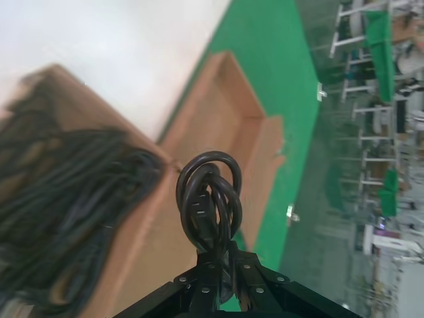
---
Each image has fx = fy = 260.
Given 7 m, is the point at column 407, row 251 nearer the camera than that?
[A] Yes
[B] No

A

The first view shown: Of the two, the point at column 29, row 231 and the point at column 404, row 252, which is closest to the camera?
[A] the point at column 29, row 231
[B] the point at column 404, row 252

A

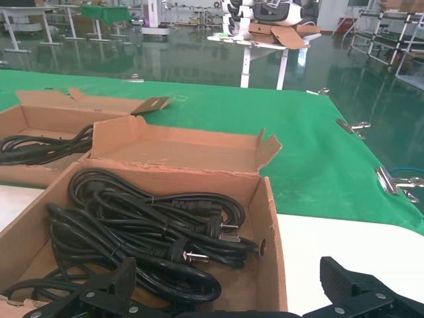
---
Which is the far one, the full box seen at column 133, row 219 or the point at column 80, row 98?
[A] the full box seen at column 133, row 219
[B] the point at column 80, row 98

B

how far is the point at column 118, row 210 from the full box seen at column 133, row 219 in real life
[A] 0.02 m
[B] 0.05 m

A

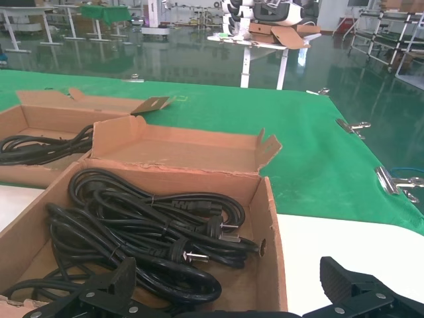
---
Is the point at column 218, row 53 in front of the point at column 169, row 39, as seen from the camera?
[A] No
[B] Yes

B

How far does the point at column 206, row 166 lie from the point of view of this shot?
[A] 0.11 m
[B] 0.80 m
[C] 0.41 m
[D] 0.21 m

C

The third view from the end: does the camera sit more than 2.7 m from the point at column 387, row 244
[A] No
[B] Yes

B

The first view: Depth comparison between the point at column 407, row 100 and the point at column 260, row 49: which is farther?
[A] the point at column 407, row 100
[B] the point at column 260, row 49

A

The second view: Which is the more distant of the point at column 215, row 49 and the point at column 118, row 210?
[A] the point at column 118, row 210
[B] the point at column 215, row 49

B

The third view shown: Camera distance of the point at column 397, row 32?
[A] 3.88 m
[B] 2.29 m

A

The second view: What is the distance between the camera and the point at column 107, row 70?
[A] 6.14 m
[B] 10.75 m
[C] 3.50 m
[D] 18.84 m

C

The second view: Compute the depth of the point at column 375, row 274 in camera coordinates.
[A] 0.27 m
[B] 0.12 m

A

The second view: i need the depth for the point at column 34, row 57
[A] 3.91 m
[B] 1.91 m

A

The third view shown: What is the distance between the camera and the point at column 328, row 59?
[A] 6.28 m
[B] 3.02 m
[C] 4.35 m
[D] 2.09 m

C

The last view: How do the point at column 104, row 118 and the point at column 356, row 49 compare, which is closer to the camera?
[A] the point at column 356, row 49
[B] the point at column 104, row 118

B

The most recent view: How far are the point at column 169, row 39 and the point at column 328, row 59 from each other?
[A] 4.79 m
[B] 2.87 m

B

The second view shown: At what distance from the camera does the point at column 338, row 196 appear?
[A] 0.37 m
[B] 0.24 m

A

